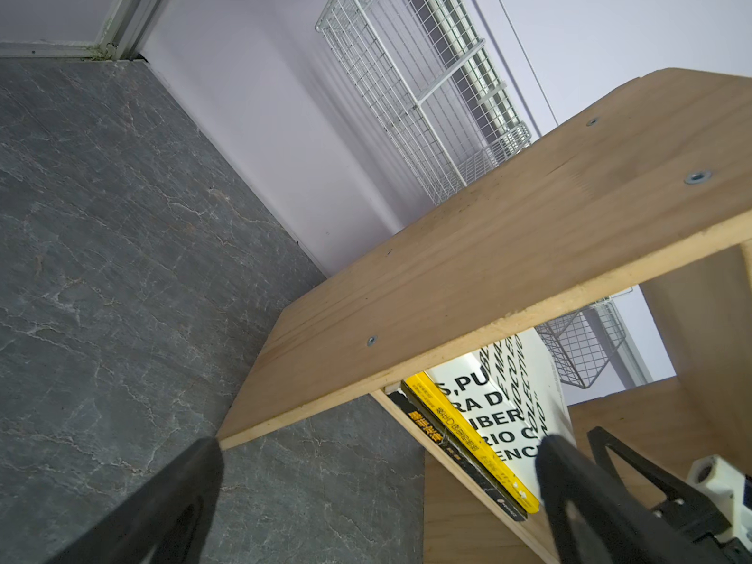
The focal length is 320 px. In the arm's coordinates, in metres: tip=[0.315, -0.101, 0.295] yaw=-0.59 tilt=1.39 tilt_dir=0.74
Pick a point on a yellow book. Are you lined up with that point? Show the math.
Yellow book: at (478, 446)
Where the gripper would land if lowered straight down: (34, 562)
Offset right in the picture ≈ 0.188 m
Offset up in the picture ≈ 0.064 m
Picture right, in the arm's axes = (cos(yaw), sin(yaw)) = (cos(-0.59), sin(-0.59)) = (0.831, -0.556)
Picture up, in the arm's axes = (-sin(yaw), cos(yaw)) = (0.556, 0.831)
Move = offset right × picture right + offset up × picture up = 0.188 × (0.831, -0.556) + 0.064 × (0.556, 0.831) = (0.192, -0.051) m
New position = tip + move = (0.315, -0.101) + (0.192, -0.051) = (0.507, -0.152) m
Length of the move = √(0.192² + (-0.051)²) = 0.199 m
Lined up (within 0.02 m)? 0.199 ≥ 0.02, so no
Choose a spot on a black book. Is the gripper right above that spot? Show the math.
Black book: at (429, 430)
Where the gripper would land if lowered straight down: (34, 562)
Offset right in the picture ≈ 0.146 m
Offset up in the picture ≈ 0.068 m
Picture right, in the arm's axes = (cos(yaw), sin(yaw)) = (cos(-0.59), sin(-0.59)) = (0.831, -0.556)
Picture up, in the arm's axes = (-sin(yaw), cos(yaw)) = (0.556, 0.831)
Move = offset right × picture right + offset up × picture up = 0.146 × (0.831, -0.556) + 0.068 × (0.556, 0.831) = (0.159, -0.025) m
New position = tip + move = (0.315, -0.101) + (0.159, -0.025) = (0.474, -0.126) m
Length of the move = √(0.159² + (-0.025)²) = 0.161 m
Lined up (within 0.02 m)? 0.161 ≥ 0.02, so no
